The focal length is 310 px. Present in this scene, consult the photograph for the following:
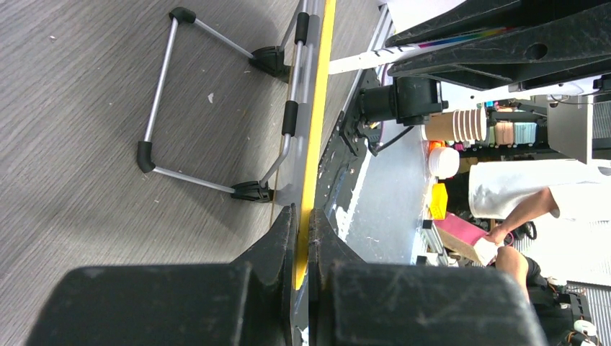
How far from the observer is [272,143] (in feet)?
1.269

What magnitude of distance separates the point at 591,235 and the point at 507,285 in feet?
13.628

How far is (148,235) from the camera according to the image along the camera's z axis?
259mm

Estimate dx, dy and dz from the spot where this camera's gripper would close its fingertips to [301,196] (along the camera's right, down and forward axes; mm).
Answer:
(1, -8, -3)

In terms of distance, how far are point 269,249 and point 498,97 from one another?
0.500 meters

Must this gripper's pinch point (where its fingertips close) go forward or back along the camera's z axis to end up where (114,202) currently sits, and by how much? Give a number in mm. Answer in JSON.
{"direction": "forward", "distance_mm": 90}

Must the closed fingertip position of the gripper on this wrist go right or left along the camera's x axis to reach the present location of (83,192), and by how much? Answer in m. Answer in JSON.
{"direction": "left", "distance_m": 0.158}

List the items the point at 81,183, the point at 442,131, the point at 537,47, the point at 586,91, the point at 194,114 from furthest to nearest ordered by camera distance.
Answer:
the point at 442,131 > the point at 586,91 > the point at 194,114 > the point at 81,183 > the point at 537,47

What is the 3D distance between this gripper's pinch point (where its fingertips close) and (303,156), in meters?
0.028

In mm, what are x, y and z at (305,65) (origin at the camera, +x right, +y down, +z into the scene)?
(0, -66, 189)

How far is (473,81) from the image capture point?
215 millimetres

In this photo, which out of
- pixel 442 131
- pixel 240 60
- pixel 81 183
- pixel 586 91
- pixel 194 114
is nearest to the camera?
pixel 81 183

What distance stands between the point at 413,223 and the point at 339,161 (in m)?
0.417

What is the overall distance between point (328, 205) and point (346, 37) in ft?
1.009

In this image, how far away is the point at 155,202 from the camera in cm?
26.6

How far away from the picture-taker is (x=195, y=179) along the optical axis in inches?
11.64

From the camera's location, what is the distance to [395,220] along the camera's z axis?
2.365 feet

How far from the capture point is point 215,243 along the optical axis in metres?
0.314

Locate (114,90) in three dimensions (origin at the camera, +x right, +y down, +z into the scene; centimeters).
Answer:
(-14.9, -6.6, 24.2)

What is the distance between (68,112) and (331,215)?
36.1 cm

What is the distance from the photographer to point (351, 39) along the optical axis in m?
0.578

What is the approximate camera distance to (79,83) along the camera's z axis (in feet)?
0.730

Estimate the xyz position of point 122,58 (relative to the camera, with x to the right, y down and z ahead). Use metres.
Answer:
(-0.147, -0.093, 0.247)

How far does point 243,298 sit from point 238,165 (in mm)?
315

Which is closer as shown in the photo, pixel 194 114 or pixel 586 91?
pixel 194 114

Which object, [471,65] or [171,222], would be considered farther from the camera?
[171,222]

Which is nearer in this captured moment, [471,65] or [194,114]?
[471,65]
